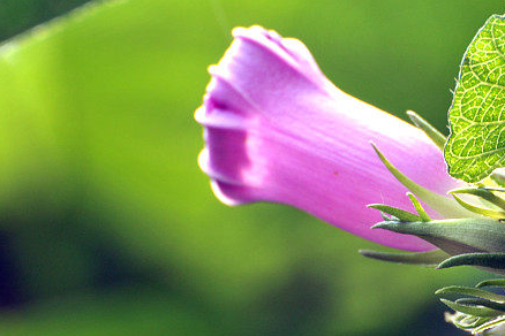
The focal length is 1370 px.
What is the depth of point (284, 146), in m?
0.181
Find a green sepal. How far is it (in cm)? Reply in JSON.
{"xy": [468, 235], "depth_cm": 17.3}
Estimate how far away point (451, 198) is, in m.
0.182
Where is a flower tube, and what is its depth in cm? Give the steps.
Position in the image: (310, 142)
Edge pixels: (209, 84), (460, 215)
Apparent size = sqrt((460 - 209)^2 + (215 - 84)^2) = 283 px
Actual size: about 3.8 cm
Distance from the camera = focal length * actual size / apparent size = 1370 * 3.8 / 283 = 18.4 cm
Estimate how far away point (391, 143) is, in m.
0.184
